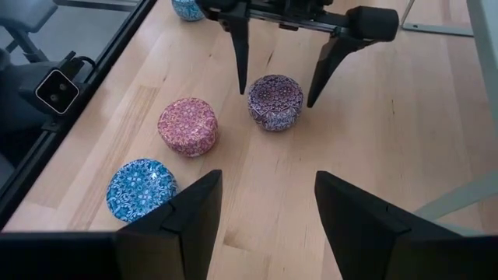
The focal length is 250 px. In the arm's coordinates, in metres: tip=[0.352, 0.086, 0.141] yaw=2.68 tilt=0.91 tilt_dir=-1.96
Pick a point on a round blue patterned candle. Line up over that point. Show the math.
Round blue patterned candle: pixel (142, 187)
Going straight down, the gripper lands at: (272, 240)
Error right in the image ≈ -0.118 m
Error up in the image ≈ 0.040 m
Image right, in the arm's axes = (cos(yaw), sin(yaw)) = (cos(2.68), sin(2.68)) = (-0.895, 0.445)
Image up, in the arm's axes = (-sin(yaw), cos(yaw)) = (-0.445, -0.895)
Move = error right × image right + error up × image up = -0.118 × (-0.895, 0.445) + 0.040 × (-0.445, -0.895) = (0.088, -0.088) m
Goal = tip + move = (0.352, 0.086) + (0.088, -0.088) = (0.440, -0.002) m
Distance to move = √(0.088² + (-0.088)²) = 0.124 m
Lined up already (within 0.02 m)? 0.124 ≥ 0.02, so no
